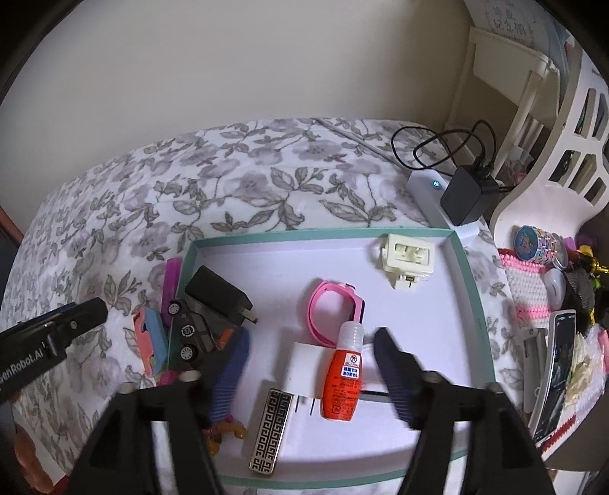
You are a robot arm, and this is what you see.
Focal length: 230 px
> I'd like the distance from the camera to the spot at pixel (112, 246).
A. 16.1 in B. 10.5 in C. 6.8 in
B
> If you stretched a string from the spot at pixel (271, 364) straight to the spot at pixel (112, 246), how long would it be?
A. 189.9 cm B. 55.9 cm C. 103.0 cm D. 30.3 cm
D
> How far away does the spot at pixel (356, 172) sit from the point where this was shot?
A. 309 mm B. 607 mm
A
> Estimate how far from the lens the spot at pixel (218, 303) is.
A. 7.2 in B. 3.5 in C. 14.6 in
A
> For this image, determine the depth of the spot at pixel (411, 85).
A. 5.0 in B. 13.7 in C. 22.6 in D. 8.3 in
B
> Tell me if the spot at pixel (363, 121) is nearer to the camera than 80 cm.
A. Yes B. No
A
